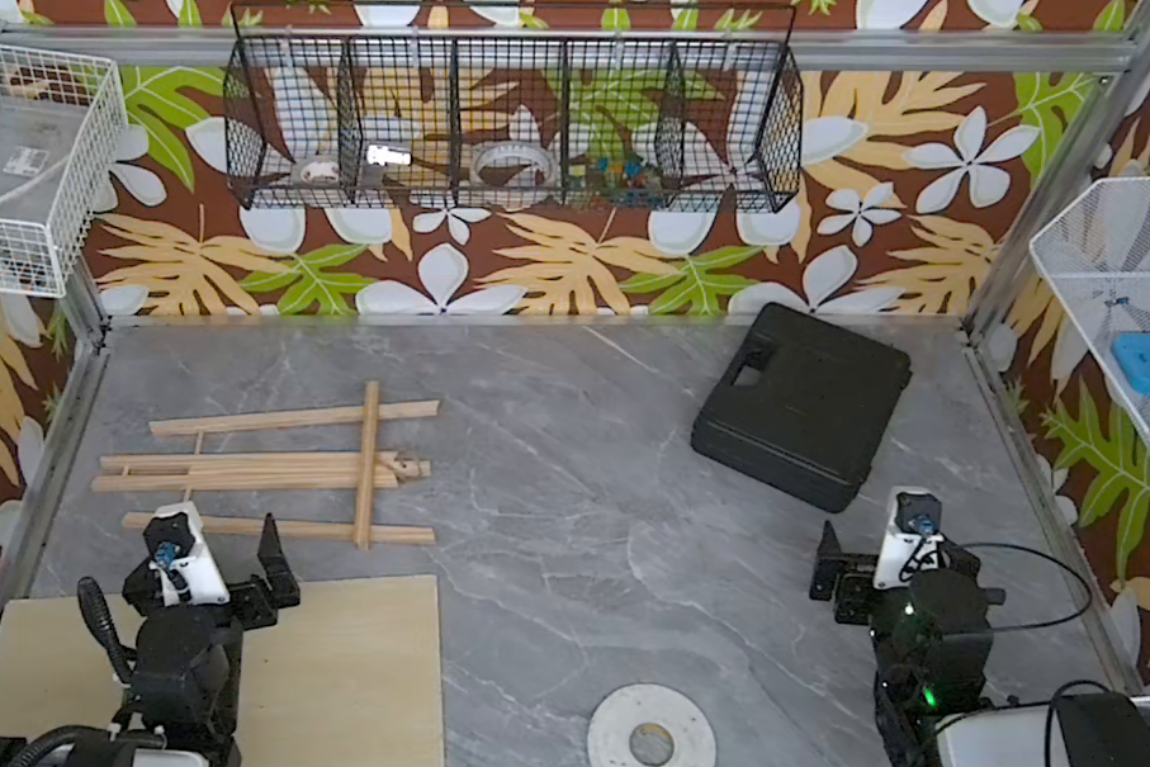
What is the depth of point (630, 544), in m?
1.02
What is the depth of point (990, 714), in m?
0.64
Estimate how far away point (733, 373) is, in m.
1.14
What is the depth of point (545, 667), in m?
0.94
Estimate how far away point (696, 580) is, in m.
0.99
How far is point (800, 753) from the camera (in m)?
0.88
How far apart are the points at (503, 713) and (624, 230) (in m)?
0.60
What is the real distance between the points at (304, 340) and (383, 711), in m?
0.51
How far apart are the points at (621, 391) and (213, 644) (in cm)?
62.8
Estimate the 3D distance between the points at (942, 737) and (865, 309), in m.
0.72
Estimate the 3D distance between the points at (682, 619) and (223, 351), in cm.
67.1
